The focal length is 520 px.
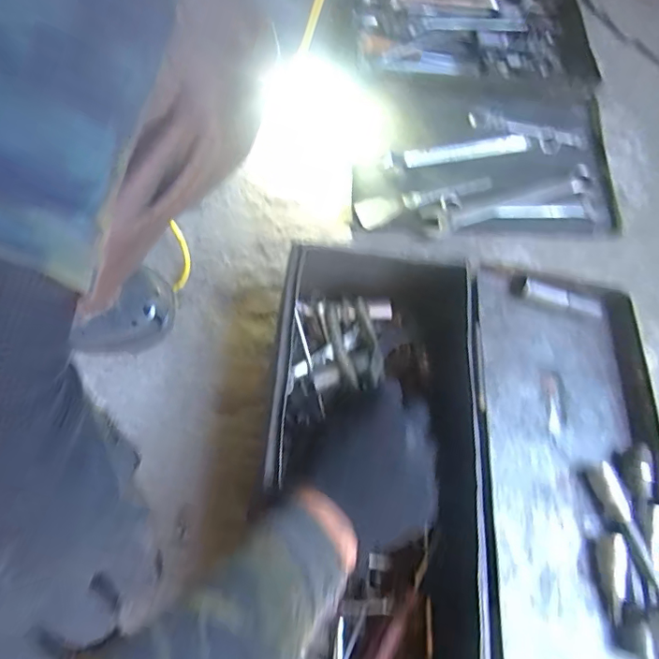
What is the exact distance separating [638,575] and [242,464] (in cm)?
33.1

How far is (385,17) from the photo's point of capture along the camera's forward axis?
71.0 cm

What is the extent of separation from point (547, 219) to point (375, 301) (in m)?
0.26

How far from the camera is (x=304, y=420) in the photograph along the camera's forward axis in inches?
20.31

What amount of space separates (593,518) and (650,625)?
0.07 m

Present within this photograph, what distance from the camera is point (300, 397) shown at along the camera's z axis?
20.21 inches

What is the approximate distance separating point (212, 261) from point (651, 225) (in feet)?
1.79

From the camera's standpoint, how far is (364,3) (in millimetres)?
716

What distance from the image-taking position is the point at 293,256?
0.45m

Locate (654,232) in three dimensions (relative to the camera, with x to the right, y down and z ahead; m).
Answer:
(0.400, -0.123, 0.670)

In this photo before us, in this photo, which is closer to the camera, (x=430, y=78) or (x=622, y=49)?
(x=430, y=78)

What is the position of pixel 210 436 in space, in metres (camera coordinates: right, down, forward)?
(-0.122, 0.106, 0.538)

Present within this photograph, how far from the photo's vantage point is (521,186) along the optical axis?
25.81 inches

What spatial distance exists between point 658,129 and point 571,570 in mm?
625

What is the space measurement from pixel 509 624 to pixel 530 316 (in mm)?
241

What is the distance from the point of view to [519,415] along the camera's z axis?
18.14 inches

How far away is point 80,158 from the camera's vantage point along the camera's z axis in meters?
0.14

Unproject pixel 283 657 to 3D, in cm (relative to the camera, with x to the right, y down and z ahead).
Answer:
(-2.4, 16.0, 27.9)

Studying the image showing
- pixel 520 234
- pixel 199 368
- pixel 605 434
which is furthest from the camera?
pixel 520 234

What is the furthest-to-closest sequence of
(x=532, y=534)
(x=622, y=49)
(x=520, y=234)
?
(x=622, y=49) > (x=520, y=234) > (x=532, y=534)

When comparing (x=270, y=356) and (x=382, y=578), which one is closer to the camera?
(x=382, y=578)

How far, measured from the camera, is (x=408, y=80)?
2.240ft

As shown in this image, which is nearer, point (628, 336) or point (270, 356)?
point (628, 336)
